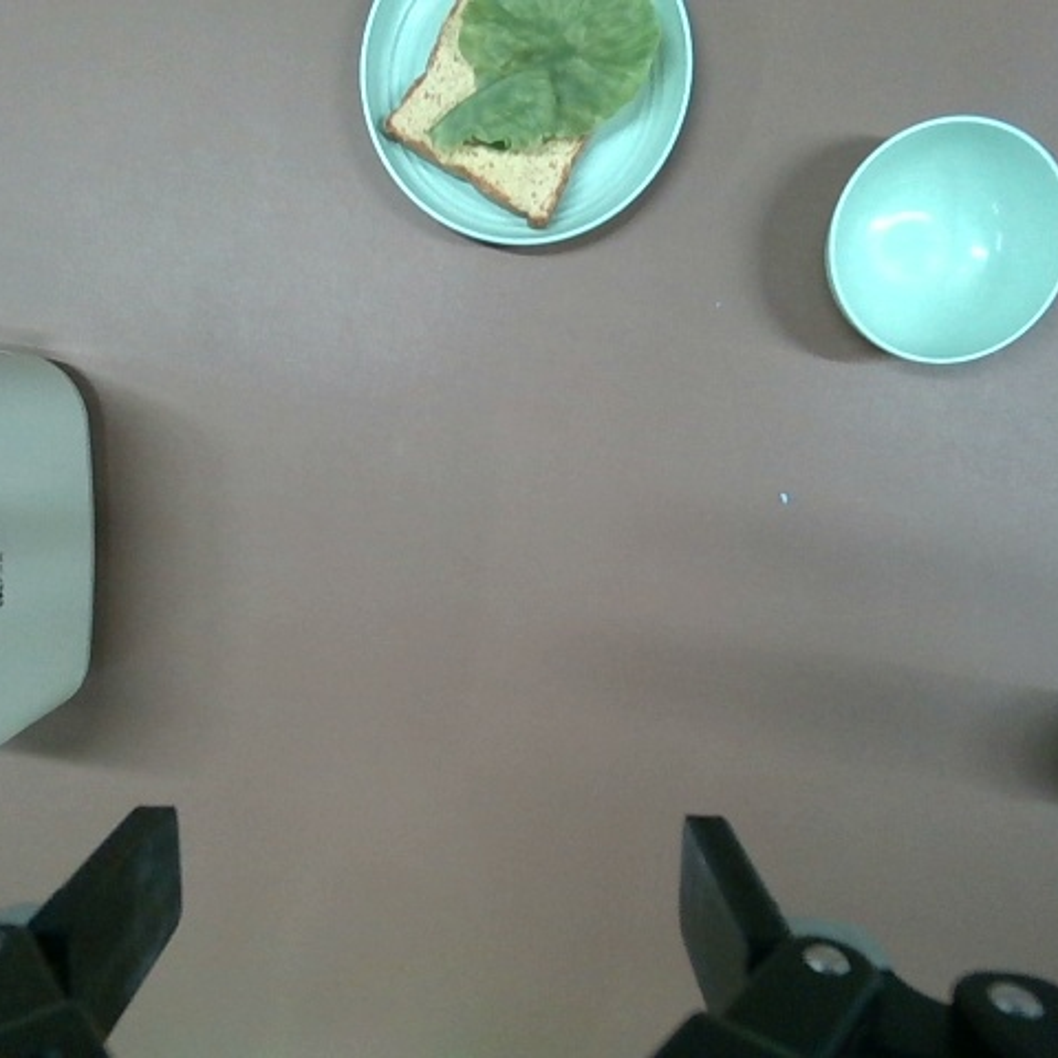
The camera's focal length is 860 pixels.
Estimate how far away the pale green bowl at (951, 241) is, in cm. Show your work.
Physical span ~ 13.7 cm
Edges: (951, 117), (951, 362)
Apparent span = 362 - 117 = 245 px
Depth = focal length * physical span / apparent span = 860 * 13.7 / 245 = 48.1 cm
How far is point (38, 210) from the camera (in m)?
0.564
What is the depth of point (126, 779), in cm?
63.4
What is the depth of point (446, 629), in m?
0.597
